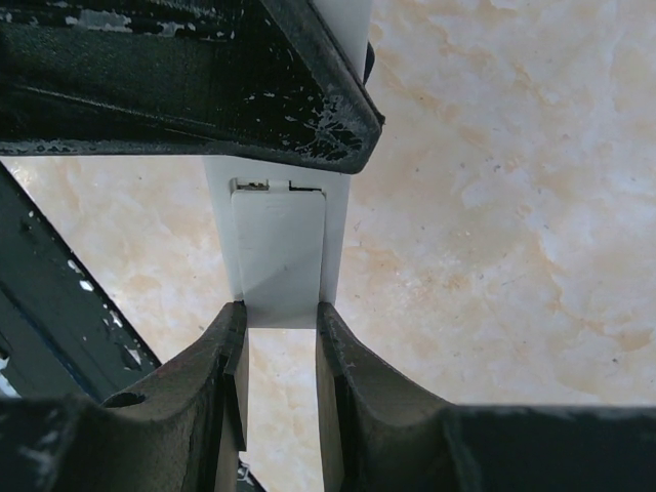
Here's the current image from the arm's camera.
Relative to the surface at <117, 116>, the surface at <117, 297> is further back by 9.2 in.
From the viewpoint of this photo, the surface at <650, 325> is 11.1 in away.
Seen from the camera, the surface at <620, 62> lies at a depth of 9.7 in.
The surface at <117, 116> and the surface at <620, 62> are 10.6 in apart.
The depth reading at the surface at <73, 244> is 11.9 in.
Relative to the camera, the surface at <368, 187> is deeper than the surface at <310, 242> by 5.9 in.
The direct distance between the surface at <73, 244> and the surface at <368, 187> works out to 8.3 in.
